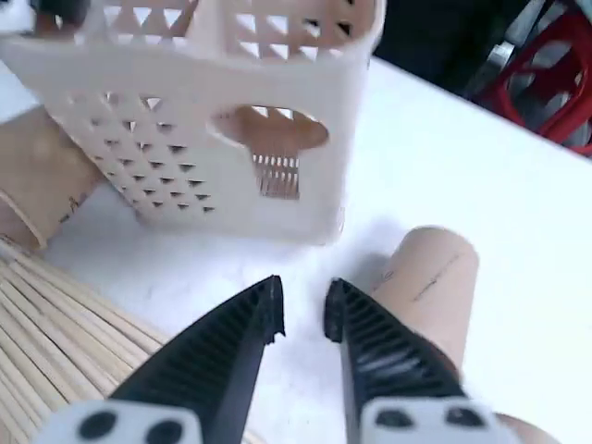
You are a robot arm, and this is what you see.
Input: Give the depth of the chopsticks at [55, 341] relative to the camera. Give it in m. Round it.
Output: Roughly 0.24 metres.
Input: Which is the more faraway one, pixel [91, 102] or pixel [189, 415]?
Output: Pixel [91, 102] is the more distant one.
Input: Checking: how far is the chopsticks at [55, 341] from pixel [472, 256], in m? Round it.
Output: It comes to 0.25 metres.
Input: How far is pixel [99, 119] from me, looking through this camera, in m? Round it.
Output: Roughly 0.18 metres from the viewpoint.
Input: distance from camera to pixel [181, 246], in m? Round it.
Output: Around 0.28 metres.
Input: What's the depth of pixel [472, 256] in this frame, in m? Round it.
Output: Looks like 0.26 metres.
